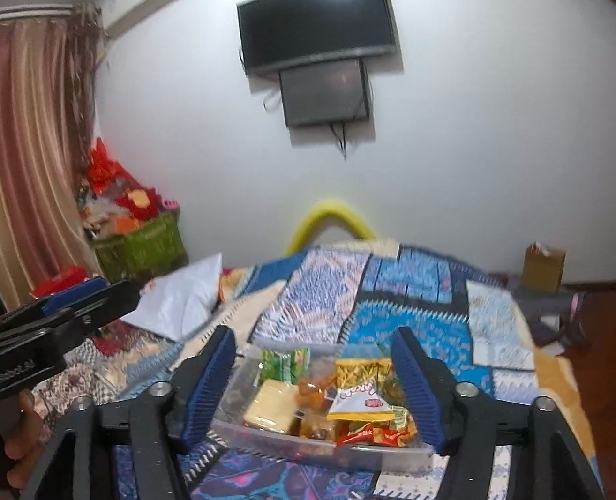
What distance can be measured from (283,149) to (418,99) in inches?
28.10

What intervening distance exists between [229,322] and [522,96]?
60.19 inches

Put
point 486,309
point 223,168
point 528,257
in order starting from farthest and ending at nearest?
point 223,168, point 528,257, point 486,309

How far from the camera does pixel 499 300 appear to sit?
515 mm

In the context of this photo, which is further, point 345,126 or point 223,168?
point 223,168

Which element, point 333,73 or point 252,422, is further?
point 333,73

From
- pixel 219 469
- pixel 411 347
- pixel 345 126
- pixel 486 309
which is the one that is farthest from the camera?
pixel 345 126

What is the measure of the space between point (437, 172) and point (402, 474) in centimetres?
129.0

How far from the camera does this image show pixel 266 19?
42.24 inches

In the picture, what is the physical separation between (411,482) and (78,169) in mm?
2334

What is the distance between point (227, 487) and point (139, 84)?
210.7 centimetres

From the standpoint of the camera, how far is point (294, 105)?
4.042 ft

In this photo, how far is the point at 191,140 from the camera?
1.530 meters

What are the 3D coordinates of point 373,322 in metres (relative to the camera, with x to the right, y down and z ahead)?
(0.121, 0.132, 0.512)

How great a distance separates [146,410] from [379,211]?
1.431 m

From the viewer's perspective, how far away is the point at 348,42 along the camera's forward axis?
1.046 m

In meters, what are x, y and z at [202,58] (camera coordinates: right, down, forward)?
(-0.600, -1.096, 1.309)

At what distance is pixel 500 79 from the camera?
95.8 cm

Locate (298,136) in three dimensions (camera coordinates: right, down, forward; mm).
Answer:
(-49, -567, 1375)

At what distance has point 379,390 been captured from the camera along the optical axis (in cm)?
27.3

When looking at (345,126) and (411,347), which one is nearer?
(411,347)

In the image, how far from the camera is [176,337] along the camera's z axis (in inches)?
33.45

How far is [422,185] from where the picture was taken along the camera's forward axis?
1.301m
